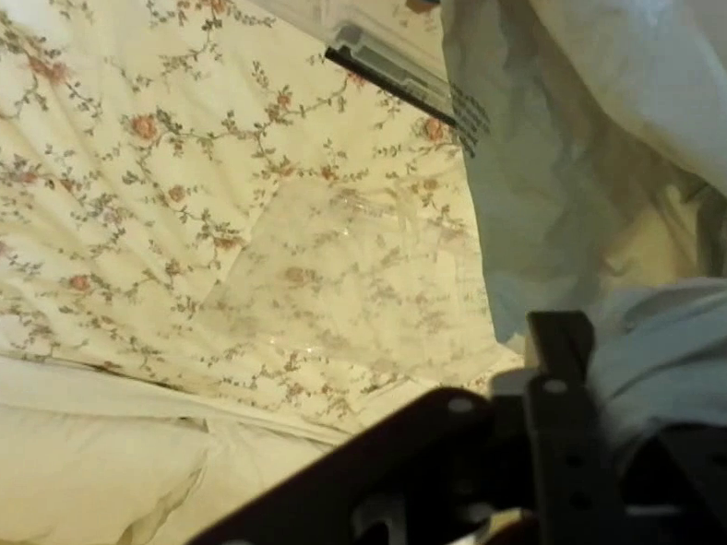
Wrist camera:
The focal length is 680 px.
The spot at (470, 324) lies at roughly 118.6 cm from the camera.
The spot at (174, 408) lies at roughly 133.9 cm from the camera.
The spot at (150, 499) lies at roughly 142.1 cm from the camera.
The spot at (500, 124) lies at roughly 34.0 cm from the camera.
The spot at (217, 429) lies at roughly 140.6 cm from the camera.
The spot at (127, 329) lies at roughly 114.2 cm from the camera.
